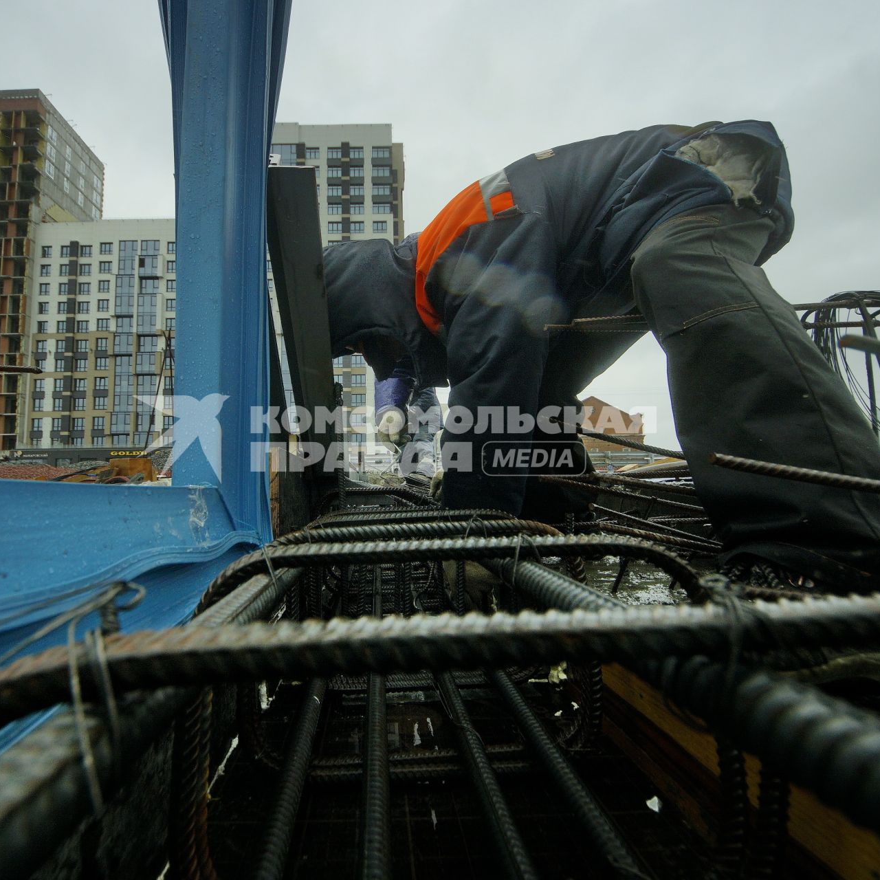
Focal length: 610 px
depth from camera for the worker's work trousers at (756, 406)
42.9 inches.
